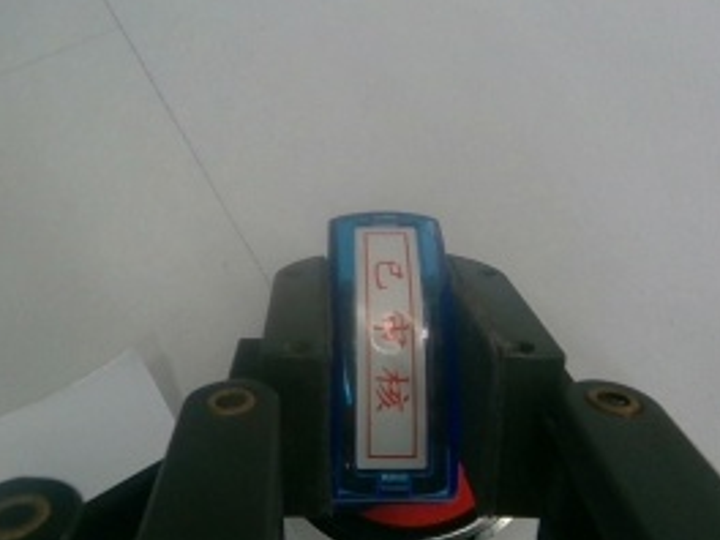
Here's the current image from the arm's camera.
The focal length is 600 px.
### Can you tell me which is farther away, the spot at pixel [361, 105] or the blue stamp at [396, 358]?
Looks like the spot at pixel [361, 105].

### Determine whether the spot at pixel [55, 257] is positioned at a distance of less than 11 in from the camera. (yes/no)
Yes

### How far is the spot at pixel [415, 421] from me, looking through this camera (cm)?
It's 8.5 cm away.

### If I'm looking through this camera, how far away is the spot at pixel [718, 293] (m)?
It's about 0.172 m away.

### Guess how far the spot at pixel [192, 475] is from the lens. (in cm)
5.7 cm.

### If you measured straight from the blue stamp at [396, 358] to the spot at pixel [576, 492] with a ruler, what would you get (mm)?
Just about 29 mm.

